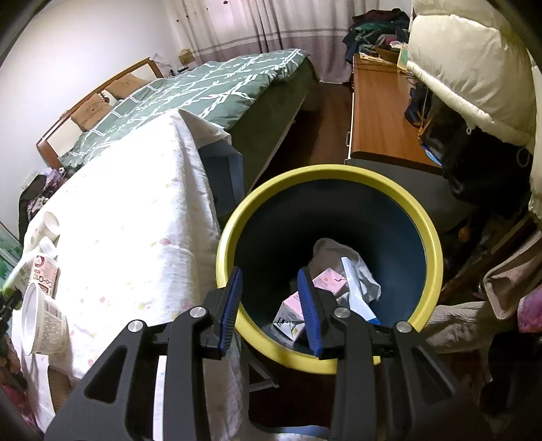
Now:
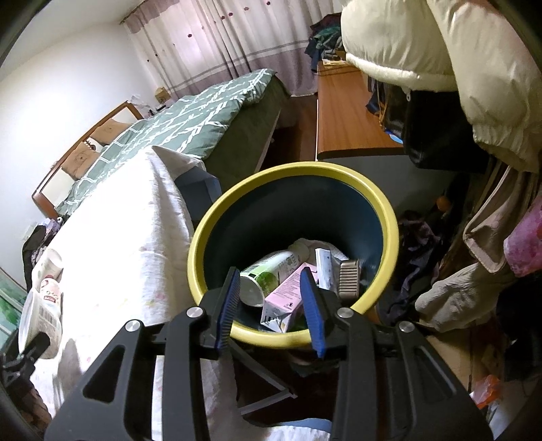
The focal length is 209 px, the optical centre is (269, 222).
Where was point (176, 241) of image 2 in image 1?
[199, 228]
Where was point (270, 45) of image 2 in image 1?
[306, 27]
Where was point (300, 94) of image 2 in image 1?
[328, 80]
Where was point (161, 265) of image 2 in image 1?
[187, 264]
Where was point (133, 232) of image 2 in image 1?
[151, 214]
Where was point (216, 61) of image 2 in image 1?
[249, 32]
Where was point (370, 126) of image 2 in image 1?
[405, 134]
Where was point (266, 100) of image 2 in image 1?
[295, 80]
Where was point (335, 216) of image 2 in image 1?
[371, 229]
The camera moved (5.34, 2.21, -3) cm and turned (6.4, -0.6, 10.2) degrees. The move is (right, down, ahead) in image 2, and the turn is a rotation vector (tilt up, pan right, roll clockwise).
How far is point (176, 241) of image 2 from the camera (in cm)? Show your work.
Match in image 1: (199, 228)
Lens distortion: too large to triangulate
Depth ≈ 26.6 cm
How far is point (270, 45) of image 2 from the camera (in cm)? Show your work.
Match in image 1: (306, 27)
Lens distortion: too large to triangulate
Depth ≈ 192.4 cm
